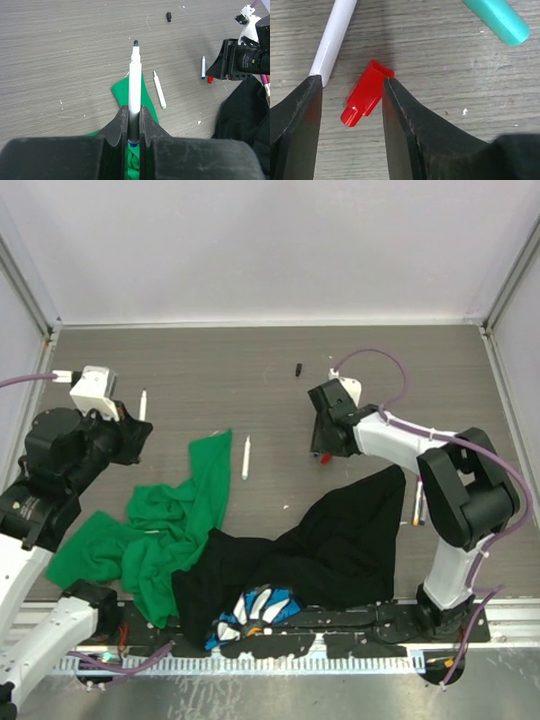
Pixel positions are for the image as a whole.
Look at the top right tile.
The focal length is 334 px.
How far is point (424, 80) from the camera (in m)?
0.163
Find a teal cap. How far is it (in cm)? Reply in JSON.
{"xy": [497, 13], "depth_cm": 14.1}
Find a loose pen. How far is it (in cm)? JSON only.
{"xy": [343, 14], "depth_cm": 15.0}
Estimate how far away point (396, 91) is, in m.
0.121
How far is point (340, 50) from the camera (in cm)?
16.3
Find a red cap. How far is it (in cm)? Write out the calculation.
Position in the image: (363, 94)
Edges: (347, 125), (384, 66)
Apparent size = √((384 − 347)² + (125 − 66)²) = 70 px
Actual size ≈ 3.5 cm
Depth = focal length × actual size ÷ apparent size = 334 × 3.5 ÷ 70 = 16.7 cm
